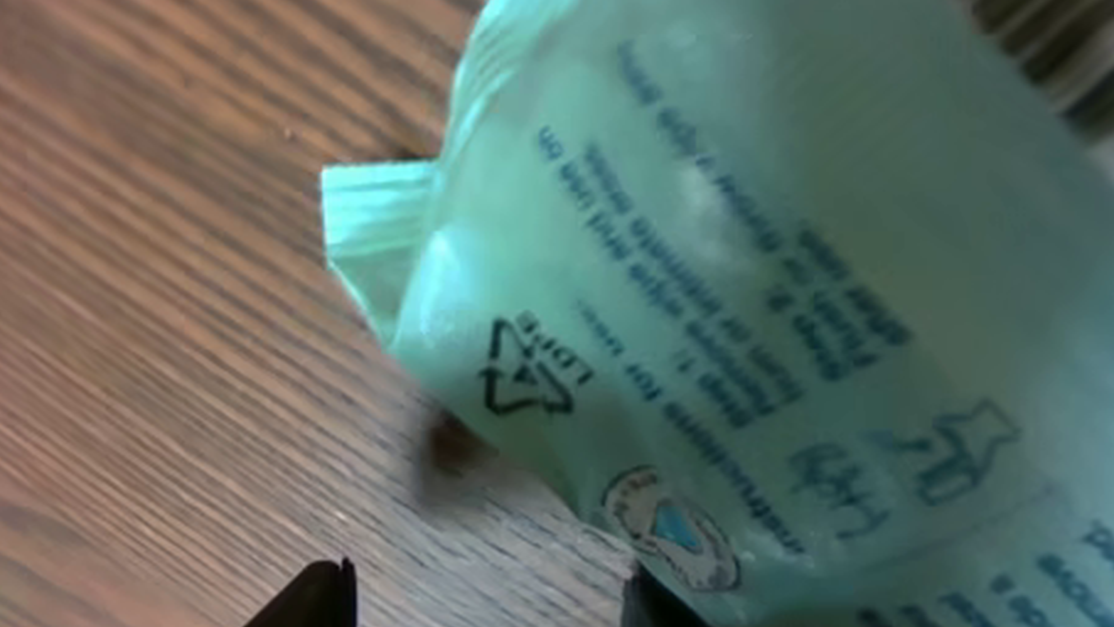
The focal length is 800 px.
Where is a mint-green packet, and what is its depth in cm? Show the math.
Position in the image: (763, 271)
Edge pixels: (684, 592), (1069, 132)
Apparent span = sqrt((1069 - 684)^2 + (592 - 132)^2) = 600 px
True span ≈ 5.0 cm
Depth = focal length * true span / apparent span = 800 * 5.0 / 600 = 6.7 cm
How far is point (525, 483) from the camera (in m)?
0.097
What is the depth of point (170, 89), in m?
0.090
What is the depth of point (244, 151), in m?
0.090
